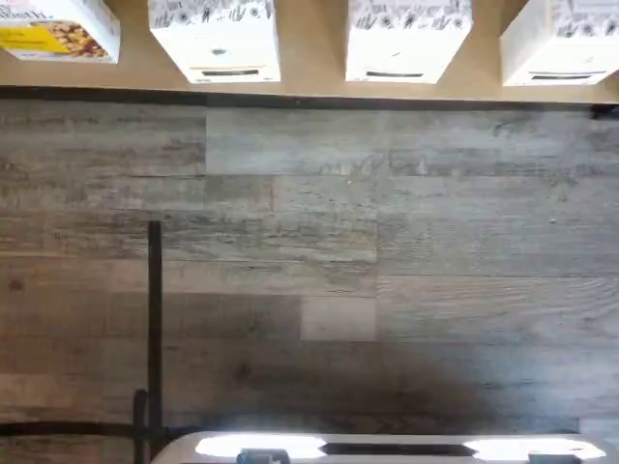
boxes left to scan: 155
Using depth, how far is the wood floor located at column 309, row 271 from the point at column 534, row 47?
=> About 0.404 m apart.
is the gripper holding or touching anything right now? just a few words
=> nothing that i can see
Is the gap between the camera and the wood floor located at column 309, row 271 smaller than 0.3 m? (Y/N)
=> N
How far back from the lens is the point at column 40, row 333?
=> Maybe 0.837 m.
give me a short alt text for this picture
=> white boxes on a shelf above a wood-look floor
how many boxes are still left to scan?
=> there are 155 boxes left to scan.
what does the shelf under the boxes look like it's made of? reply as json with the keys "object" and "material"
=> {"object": "shelf", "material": "unclear, maybe painted metal or wood"}
